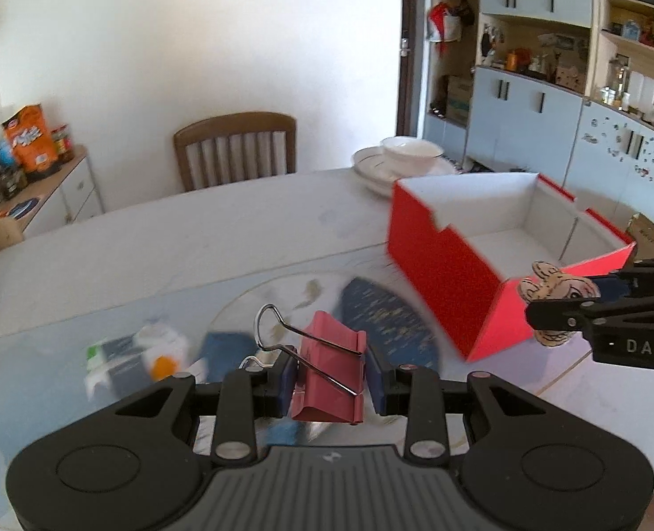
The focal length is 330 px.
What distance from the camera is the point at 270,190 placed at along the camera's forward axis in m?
0.611

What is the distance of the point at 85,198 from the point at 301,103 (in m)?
0.893

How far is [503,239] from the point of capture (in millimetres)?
457

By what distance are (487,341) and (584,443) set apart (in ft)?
0.841

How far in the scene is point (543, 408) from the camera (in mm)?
62

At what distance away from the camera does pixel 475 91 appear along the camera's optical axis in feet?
7.164

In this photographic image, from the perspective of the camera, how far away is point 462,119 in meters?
2.462

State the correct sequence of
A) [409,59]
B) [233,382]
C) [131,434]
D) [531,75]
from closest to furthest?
[131,434]
[233,382]
[531,75]
[409,59]

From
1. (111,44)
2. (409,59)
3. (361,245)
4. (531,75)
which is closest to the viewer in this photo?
(361,245)

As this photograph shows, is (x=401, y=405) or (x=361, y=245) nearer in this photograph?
(x=401, y=405)

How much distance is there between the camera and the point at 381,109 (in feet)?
4.202

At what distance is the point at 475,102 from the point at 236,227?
2536 millimetres

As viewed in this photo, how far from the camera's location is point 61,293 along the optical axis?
14.86 inches

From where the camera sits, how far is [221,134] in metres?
1.068

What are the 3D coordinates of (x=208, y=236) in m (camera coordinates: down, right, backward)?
(-0.045, -0.187, -0.487)

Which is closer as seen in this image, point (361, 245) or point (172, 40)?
point (361, 245)

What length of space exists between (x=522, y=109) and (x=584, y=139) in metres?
0.552

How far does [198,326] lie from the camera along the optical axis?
0.345 meters

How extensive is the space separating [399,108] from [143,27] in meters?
2.727

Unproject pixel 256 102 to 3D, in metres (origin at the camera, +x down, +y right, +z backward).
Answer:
(-0.618, -0.270, -1.103)

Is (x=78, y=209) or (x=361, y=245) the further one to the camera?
(x=78, y=209)

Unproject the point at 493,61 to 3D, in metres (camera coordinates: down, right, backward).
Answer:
(-1.677, 1.355, -2.015)

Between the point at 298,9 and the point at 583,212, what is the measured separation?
3.739ft
